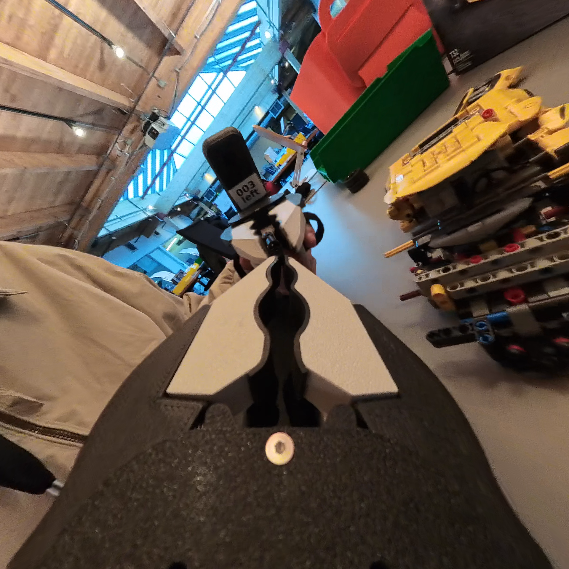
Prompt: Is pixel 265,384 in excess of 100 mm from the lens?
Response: Yes.

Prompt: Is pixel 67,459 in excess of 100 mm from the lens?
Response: Yes.

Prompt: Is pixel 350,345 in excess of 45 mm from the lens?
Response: Yes.

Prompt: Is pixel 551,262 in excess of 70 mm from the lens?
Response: Yes.

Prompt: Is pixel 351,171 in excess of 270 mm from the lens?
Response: Yes.

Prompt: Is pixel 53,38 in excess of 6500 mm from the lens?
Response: No.

